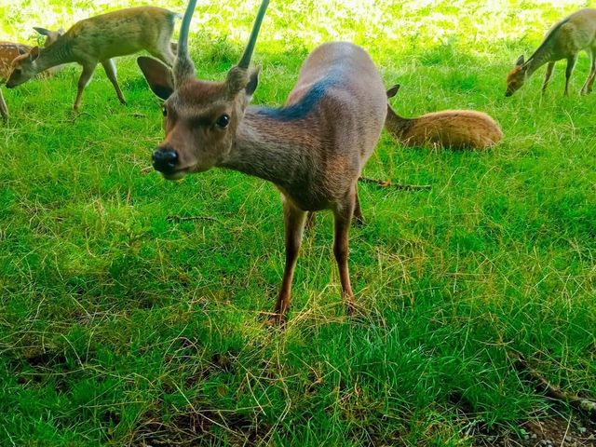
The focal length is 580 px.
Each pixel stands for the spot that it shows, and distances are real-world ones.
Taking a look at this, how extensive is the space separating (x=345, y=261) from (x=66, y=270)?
1613 millimetres

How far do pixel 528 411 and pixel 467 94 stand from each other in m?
5.01

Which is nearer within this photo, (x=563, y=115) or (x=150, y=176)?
(x=150, y=176)

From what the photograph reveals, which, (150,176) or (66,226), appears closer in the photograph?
(66,226)

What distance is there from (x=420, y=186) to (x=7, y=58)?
19.1 ft

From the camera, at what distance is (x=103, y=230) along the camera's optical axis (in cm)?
380

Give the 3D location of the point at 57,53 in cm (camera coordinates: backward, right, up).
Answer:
(-677, -283, 200)

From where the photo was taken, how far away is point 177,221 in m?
4.06

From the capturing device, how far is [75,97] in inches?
256

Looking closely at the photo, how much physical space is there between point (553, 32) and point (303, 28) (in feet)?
12.5

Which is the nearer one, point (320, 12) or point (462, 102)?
point (462, 102)

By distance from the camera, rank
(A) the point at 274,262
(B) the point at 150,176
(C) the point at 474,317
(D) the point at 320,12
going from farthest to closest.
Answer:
1. (D) the point at 320,12
2. (B) the point at 150,176
3. (A) the point at 274,262
4. (C) the point at 474,317

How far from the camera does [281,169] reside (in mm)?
2717

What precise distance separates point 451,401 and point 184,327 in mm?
1305

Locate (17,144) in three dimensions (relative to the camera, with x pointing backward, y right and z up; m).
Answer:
(-4.97, -2.42, 0.68)

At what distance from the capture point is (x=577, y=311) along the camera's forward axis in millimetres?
2906

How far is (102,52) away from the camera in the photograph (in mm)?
6680

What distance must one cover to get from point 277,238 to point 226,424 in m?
1.64

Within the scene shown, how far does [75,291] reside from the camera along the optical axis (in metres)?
3.25

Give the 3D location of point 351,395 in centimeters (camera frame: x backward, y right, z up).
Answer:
(-242, 23, -72)

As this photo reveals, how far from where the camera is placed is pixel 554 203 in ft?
13.7

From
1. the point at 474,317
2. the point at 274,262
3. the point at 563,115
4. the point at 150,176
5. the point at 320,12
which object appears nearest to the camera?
the point at 474,317

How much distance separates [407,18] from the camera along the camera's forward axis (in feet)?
30.8
